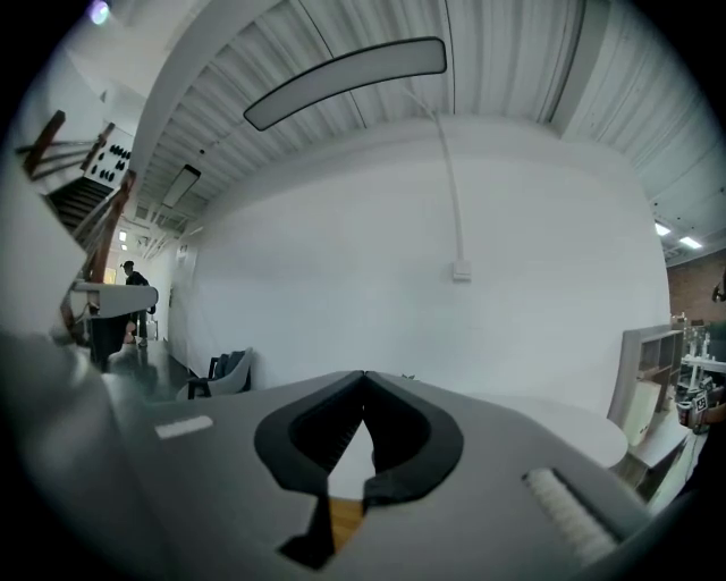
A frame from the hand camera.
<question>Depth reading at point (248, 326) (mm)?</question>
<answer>1183</answer>
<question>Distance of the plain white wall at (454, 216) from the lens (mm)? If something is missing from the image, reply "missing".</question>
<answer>795</answer>
